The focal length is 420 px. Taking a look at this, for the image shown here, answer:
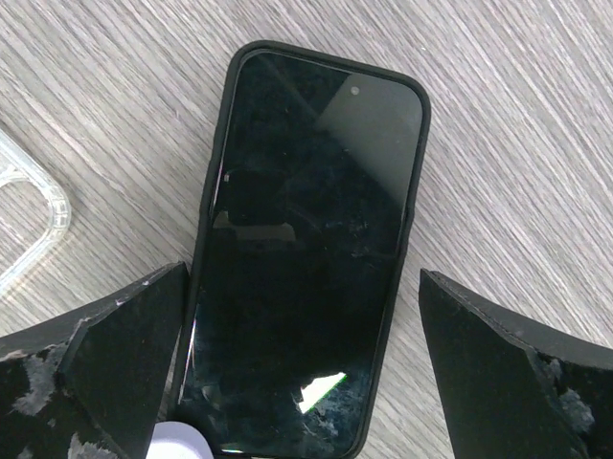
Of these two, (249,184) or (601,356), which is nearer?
(601,356)

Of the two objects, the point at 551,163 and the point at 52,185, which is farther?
the point at 551,163

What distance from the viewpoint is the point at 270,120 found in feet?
0.48

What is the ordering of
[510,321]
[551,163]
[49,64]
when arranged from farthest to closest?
[551,163] > [49,64] > [510,321]

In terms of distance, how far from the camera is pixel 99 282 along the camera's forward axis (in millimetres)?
149

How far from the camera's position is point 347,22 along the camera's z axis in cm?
15.7

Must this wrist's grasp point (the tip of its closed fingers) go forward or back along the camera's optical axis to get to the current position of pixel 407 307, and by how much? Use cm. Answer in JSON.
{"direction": "forward", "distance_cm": 2.0}

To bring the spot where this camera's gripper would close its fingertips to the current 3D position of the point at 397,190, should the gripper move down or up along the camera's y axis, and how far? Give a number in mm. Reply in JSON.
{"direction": "up", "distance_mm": 32}

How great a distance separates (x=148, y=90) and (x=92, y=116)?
0.02m

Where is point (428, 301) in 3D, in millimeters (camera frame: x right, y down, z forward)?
(41, 24, 140)

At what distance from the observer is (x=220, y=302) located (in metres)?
0.15

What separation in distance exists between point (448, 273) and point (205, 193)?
103 millimetres

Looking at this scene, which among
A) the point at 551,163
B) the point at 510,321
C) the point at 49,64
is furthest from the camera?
the point at 551,163

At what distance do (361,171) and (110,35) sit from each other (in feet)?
0.33

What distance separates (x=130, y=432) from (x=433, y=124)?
5.82 inches

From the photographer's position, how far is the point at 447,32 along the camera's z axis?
0.16m

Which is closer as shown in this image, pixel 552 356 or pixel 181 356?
pixel 552 356

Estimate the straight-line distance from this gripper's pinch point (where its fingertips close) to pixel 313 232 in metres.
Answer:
0.02

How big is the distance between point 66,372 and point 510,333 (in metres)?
0.09

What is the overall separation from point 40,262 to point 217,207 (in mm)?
65

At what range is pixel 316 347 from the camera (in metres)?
0.16

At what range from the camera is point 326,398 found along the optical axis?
0.526ft

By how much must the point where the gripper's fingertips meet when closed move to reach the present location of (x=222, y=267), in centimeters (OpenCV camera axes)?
(-2.8, -0.4, 0.0)

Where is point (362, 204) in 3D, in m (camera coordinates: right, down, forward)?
(0.021, -0.009, 0.155)

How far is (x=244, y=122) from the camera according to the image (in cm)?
14.6

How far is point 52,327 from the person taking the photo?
0.09 meters

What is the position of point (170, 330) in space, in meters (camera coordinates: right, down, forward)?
(-0.045, 0.034, 0.137)
